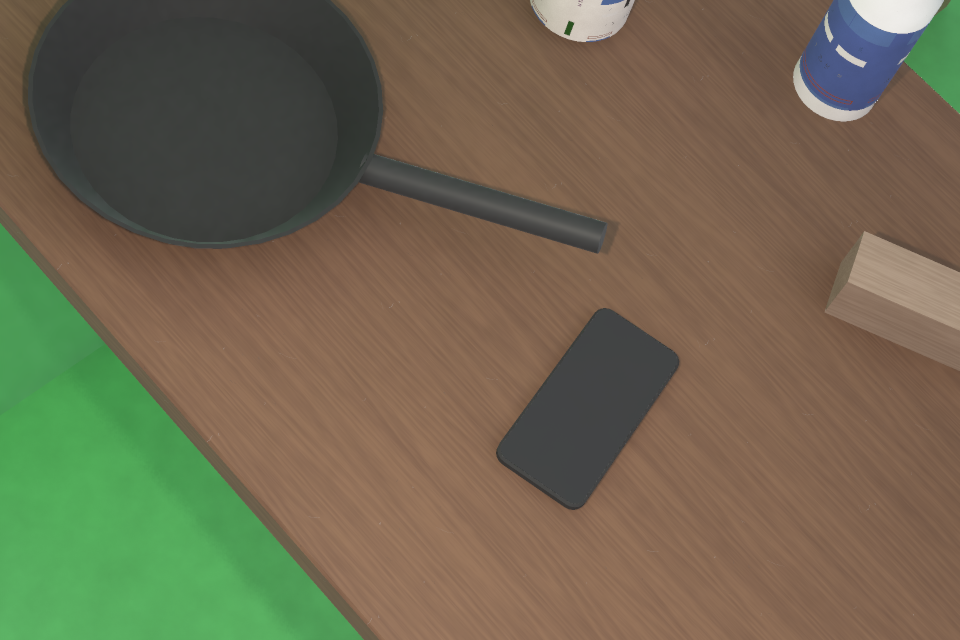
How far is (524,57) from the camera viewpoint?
1.358m

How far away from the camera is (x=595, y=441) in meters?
1.218

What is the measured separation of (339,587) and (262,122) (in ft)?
1.129

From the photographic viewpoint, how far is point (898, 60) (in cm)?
132.1

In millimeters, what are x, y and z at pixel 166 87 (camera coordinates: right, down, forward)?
(-221, -164, 1285)

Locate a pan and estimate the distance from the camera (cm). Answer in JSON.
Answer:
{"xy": [233, 122], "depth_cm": 128.3}

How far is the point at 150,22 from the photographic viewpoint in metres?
1.306

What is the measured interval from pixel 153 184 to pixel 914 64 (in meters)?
1.628

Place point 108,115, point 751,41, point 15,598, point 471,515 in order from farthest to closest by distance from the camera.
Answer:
1. point 15,598
2. point 751,41
3. point 108,115
4. point 471,515

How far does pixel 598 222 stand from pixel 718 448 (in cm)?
17.6

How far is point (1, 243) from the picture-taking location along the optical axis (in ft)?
5.899

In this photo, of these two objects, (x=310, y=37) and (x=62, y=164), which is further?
(x=310, y=37)

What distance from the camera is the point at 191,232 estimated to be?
123.8cm

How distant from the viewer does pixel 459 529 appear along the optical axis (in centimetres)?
118.1

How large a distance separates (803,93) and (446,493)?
0.435 m

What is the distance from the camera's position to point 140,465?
6.998 ft

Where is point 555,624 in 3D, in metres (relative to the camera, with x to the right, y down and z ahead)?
(0.048, 0.195, 1.164)
